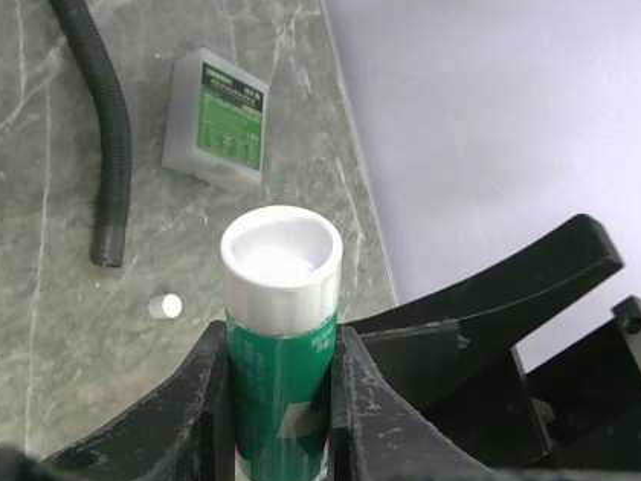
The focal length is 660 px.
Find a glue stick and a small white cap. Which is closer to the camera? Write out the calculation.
Glue stick: pixel (281, 243), depth ≈ 11.2 cm
Small white cap: pixel (165, 304), depth ≈ 54.9 cm
Compare the depths: 11.2 < 54.9
Closer to the camera: glue stick
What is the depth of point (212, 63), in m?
0.588
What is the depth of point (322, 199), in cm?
75.0
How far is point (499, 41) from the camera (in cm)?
73.0
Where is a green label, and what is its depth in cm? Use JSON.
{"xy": [228, 98], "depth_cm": 59.7}
